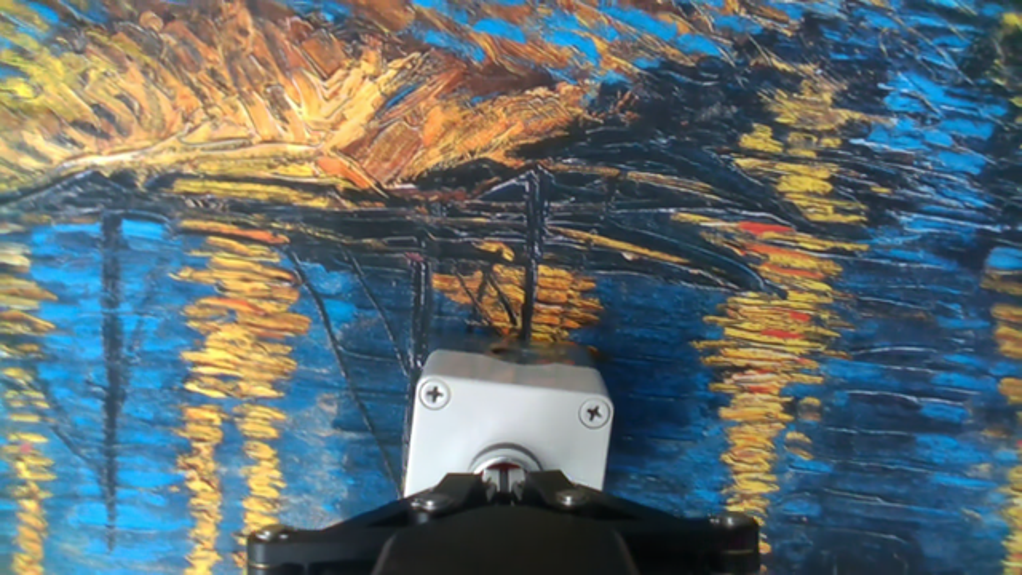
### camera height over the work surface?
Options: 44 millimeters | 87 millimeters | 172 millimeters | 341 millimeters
341 millimeters

